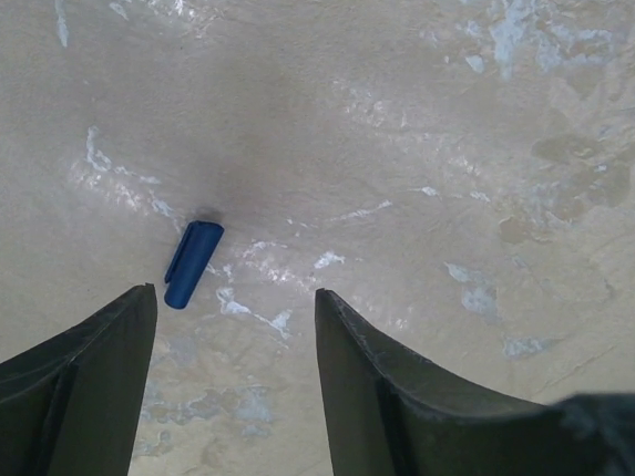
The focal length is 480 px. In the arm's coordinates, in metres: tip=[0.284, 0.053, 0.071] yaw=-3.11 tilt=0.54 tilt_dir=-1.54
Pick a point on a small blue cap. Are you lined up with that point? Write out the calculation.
Small blue cap: pixel (193, 264)
Going straight down, the gripper lands at: (238, 234)
Gap right in the image ≈ -0.018 m
Gap up in the image ≈ -0.010 m
Image right, in the arm's axes = (cos(yaw), sin(yaw)) = (cos(-3.11), sin(-3.11)) = (-1.000, -0.032)
Image up, in the arm's axes = (-sin(yaw), cos(yaw)) = (0.032, -1.000)
Move = gap right × image right + gap up × image up = -0.018 × (-1.000, -0.032) + (-0.010) × (0.032, -1.000) = (0.018, 0.011) m
New position = tip + move = (0.284, 0.053) + (0.018, 0.011) = (0.302, 0.064) m
Length of the move = √(0.018² + 0.011²) = 0.021 m
Lined up (within 0.02 m)? 0.021 ≥ 0.02, so no
